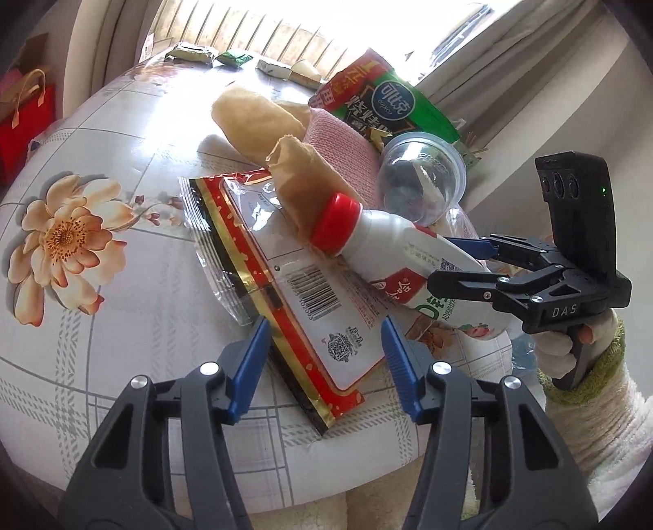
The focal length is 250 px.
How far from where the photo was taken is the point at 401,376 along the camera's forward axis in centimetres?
8.5

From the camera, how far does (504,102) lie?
38.66 inches

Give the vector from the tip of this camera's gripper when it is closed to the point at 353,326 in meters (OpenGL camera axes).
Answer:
(0.015, -0.004, -0.015)

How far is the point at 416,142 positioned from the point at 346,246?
0.113 meters

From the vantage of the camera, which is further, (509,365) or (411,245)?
(509,365)

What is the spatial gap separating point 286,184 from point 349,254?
0.058 m

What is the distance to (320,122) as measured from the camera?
0.192 metres

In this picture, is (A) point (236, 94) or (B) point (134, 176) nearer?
(B) point (134, 176)

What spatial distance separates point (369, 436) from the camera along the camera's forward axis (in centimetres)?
12.5

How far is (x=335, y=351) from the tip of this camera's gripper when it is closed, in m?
0.015

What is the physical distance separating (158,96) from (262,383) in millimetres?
307

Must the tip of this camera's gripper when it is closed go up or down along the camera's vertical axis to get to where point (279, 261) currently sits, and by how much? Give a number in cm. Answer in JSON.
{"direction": "up", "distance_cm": 3.4}

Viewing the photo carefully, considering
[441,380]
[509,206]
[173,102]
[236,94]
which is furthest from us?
[509,206]

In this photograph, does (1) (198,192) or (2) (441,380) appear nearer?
(2) (441,380)

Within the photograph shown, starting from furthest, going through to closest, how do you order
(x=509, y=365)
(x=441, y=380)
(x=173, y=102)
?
1. (x=509, y=365)
2. (x=173, y=102)
3. (x=441, y=380)

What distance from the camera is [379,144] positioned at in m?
0.232

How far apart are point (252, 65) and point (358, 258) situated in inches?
20.01

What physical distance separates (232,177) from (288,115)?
0.270ft

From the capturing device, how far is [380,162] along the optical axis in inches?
8.69

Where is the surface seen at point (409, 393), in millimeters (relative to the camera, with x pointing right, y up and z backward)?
(27, -45, -74)

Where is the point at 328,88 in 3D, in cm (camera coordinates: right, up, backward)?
(0.0, 19.6, -23.8)

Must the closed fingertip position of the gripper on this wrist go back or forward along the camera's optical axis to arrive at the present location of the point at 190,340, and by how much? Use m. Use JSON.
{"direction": "back", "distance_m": 0.023}

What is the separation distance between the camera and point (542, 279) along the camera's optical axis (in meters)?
0.121

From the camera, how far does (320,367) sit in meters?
0.123

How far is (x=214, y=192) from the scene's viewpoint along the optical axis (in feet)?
0.481

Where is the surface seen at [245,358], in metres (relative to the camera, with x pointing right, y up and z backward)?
(-0.031, -0.036, -0.084)

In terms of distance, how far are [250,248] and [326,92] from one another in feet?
0.699
